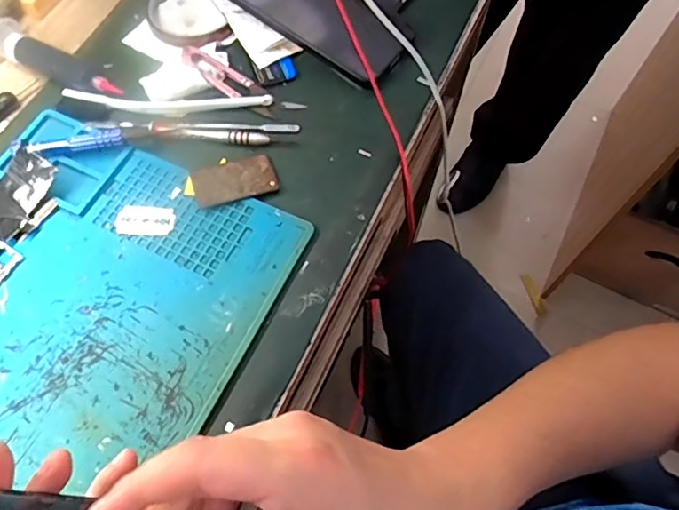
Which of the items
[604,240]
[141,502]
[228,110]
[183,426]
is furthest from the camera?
[604,240]

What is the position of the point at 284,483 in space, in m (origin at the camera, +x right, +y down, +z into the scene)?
(-0.021, 0.086, 0.201)

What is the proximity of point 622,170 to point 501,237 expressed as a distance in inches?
11.52

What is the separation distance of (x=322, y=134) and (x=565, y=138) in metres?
0.995

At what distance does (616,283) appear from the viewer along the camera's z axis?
114.2 centimetres

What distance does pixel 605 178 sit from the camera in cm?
105.8

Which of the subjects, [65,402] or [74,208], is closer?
[65,402]

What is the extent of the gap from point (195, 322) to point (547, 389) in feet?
0.719

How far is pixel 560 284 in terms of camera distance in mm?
1167

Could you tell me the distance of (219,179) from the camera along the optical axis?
1.309ft

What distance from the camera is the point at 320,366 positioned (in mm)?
498

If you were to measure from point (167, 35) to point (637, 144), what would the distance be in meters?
0.848

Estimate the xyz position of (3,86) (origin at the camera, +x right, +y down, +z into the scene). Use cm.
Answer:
(-29.1, -14.6, 45.2)

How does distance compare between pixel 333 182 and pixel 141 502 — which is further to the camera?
pixel 333 182

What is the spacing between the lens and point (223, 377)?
0.338 meters

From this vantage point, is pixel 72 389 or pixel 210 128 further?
pixel 210 128

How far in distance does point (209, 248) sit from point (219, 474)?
0.206 m

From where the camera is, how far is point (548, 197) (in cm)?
118.4

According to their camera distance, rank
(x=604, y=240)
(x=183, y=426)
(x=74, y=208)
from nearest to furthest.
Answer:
(x=183, y=426), (x=74, y=208), (x=604, y=240)

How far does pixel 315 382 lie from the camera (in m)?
0.491

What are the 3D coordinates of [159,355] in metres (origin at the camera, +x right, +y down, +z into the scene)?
(-0.117, 0.065, 0.344)

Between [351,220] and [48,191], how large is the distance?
8.92 inches

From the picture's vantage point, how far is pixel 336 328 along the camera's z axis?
0.513 metres
